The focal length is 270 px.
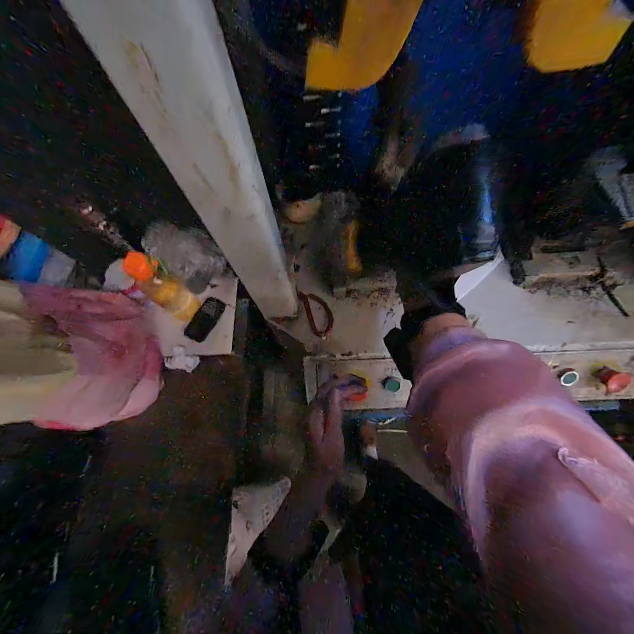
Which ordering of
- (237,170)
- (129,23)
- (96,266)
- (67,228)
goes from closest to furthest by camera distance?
(129,23) < (237,170) < (67,228) < (96,266)

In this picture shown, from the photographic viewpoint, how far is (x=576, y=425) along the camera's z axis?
0.601 ft

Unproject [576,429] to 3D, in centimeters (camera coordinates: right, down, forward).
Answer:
(17.3, 7.5, 18.2)

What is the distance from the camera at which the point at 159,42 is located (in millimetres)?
155

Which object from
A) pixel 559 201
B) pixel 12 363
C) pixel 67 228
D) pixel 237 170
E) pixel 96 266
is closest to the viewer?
pixel 237 170

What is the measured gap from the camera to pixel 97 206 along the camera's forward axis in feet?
1.801

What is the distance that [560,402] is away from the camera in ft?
0.612

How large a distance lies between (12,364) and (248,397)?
40.0 centimetres

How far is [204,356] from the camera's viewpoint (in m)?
0.662

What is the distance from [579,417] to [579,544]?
0.242ft

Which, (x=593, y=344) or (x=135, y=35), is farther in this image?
(x=593, y=344)

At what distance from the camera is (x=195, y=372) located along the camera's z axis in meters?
0.652

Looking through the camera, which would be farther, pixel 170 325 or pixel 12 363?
pixel 170 325

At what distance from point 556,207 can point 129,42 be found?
62.7cm

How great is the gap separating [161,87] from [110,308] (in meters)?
0.585

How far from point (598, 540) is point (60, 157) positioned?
78.1 centimetres

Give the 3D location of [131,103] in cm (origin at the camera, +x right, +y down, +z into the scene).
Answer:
(-12.4, -14.2, 18.3)

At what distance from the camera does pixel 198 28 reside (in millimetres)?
152

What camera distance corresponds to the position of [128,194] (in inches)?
22.96

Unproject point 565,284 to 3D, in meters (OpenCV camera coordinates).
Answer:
(0.485, -0.064, 0.536)

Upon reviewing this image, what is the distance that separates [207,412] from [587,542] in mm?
638

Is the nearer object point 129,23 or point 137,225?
point 129,23

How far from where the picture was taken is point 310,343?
1.745 ft
